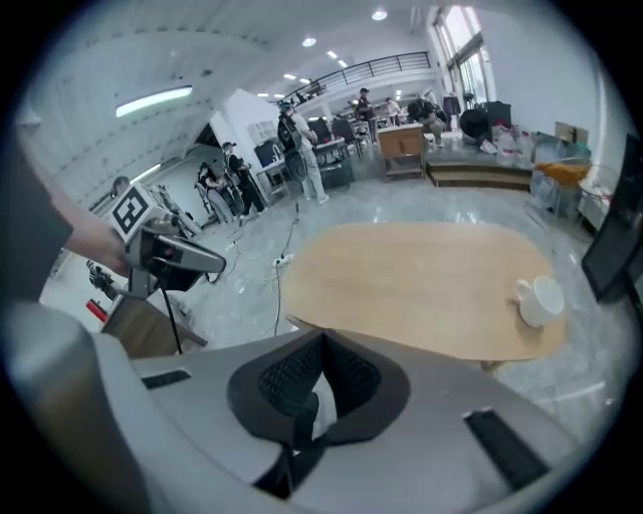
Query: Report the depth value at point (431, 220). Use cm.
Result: 126cm.
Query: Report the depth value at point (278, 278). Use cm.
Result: 135cm.
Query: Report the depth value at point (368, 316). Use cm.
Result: 39cm.
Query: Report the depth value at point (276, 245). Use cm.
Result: 184cm.
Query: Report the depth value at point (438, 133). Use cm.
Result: 206cm.
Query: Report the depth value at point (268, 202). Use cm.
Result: 354cm.
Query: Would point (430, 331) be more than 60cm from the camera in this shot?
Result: No.
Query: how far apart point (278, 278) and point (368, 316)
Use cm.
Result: 110cm.
